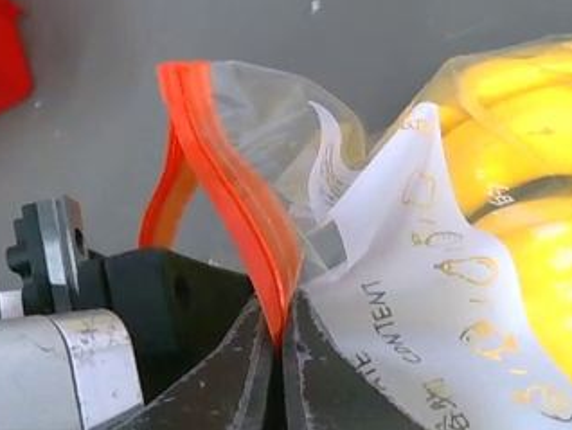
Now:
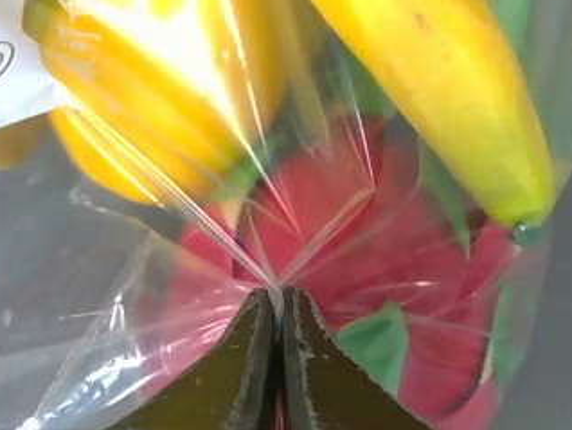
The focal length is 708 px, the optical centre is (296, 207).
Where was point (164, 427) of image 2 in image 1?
on the gripper
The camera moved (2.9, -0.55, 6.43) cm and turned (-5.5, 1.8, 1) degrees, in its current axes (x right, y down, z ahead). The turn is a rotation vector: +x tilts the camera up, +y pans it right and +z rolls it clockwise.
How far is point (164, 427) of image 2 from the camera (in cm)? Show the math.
In image 1: it moves with the camera, so can't triangulate
Estimated depth ≈ 8.2 cm
